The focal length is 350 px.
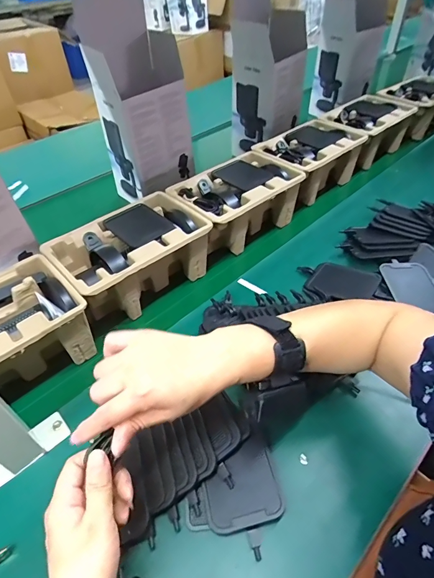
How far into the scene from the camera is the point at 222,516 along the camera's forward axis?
352 millimetres

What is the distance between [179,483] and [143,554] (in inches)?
2.68

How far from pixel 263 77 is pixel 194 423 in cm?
75.4

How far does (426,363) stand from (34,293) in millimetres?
466

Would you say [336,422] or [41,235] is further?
[41,235]

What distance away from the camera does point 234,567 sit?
332 millimetres

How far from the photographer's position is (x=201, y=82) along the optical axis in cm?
201.2

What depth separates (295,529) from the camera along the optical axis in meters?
0.350

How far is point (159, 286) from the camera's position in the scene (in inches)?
23.58

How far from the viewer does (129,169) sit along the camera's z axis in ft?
2.411

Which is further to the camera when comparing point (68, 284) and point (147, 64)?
point (147, 64)

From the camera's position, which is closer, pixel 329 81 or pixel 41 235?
pixel 329 81

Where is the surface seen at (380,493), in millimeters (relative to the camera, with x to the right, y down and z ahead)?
(173, 216, 375)

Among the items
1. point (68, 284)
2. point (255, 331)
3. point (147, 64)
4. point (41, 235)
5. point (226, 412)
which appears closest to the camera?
point (255, 331)

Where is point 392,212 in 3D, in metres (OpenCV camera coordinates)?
(0.346, -0.150, 0.696)

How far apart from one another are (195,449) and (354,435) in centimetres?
19.1

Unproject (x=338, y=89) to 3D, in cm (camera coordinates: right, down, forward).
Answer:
(36.8, -60.3, 106.9)

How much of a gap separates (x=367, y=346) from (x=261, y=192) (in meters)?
0.355

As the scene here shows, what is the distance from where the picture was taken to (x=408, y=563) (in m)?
0.243

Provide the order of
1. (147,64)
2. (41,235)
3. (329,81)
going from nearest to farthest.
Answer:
(147,64), (329,81), (41,235)

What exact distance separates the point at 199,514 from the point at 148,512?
0.173 ft

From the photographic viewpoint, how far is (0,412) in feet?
1.113

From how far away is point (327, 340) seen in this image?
14.74 inches
